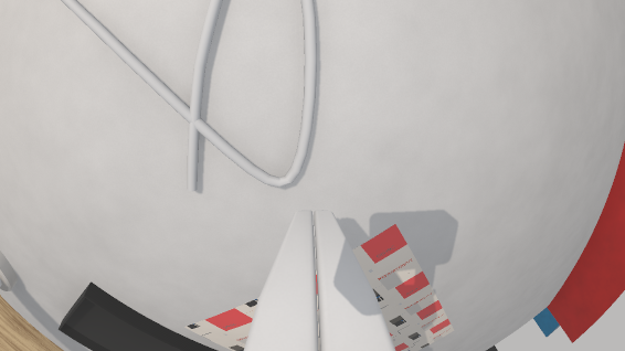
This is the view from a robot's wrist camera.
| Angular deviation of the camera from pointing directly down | 31 degrees |
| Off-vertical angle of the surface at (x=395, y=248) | 90 degrees |
